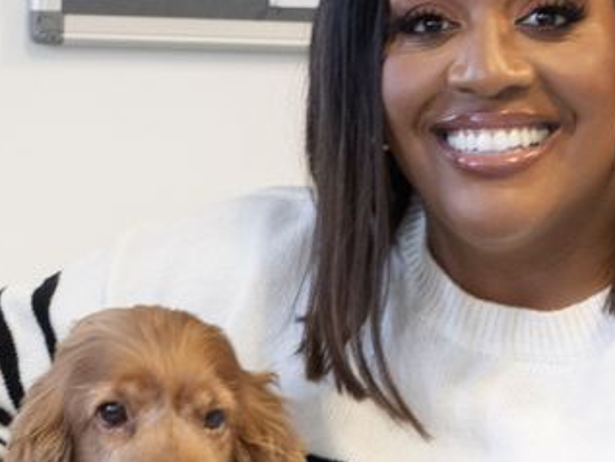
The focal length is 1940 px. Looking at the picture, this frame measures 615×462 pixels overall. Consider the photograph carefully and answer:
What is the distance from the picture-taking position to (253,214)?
73.5 inches

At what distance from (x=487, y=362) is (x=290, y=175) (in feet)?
4.09

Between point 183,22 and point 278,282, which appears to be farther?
point 183,22

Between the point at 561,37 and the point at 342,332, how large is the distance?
1.05 ft

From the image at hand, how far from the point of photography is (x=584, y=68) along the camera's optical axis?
1.61m

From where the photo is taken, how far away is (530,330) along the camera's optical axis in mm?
1683

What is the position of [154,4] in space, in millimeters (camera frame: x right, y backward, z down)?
(-216, -2792, -321)

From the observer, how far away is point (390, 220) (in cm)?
178

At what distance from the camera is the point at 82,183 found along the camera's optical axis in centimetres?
283

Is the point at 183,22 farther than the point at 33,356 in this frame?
Yes

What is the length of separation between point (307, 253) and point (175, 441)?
1.29 feet

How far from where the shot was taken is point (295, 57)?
288 centimetres

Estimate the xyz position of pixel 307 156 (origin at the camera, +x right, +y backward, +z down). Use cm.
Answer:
(0, -180, -7)

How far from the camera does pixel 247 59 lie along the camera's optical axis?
287 cm

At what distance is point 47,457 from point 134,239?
0.39 metres

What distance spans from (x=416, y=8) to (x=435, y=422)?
0.36 m

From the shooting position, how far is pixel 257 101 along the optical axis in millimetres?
2881

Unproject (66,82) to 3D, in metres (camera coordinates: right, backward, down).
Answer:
(-0.34, -2.80, -0.21)

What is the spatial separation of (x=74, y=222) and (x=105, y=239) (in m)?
0.06

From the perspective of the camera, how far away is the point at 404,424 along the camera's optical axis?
1695 mm
